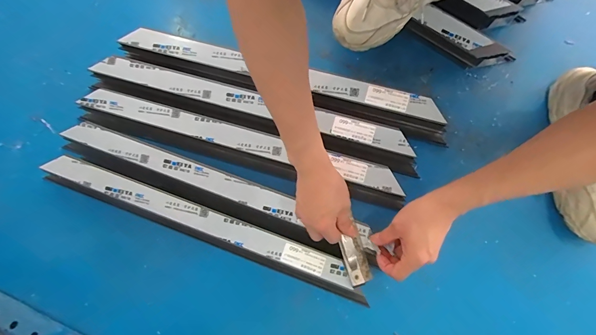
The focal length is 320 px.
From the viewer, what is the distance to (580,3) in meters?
0.586

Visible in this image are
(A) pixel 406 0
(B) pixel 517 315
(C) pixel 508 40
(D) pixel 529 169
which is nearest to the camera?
(D) pixel 529 169

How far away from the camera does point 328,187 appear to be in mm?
424

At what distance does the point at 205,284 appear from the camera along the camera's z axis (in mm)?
564

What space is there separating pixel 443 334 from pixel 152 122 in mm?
621

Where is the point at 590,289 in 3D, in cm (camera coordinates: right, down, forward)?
(50.4, 21.0, 54.7)

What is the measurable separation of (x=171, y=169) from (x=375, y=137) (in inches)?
13.96

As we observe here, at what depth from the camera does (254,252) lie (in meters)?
0.524

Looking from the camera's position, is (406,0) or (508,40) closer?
(406,0)

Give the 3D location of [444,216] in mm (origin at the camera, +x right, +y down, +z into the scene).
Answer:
(193, 64, 417)

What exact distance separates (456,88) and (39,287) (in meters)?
0.855

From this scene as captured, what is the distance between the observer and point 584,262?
1.810 ft

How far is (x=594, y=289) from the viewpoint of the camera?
0.548m

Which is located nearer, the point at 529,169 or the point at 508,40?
the point at 529,169

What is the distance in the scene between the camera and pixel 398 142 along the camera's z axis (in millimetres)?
528

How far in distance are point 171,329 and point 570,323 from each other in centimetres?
68.4

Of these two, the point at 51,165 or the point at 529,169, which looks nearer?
the point at 529,169

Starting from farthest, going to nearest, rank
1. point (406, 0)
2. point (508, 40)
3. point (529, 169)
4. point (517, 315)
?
1. point (508, 40)
2. point (517, 315)
3. point (406, 0)
4. point (529, 169)

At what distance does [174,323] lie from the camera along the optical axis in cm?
56.3

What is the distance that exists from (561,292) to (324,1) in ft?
2.217

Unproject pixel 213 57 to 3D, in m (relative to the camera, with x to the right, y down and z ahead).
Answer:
(-0.152, -0.196, 0.567)

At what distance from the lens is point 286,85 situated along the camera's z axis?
36.8 cm

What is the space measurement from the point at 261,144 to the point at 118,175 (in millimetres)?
254
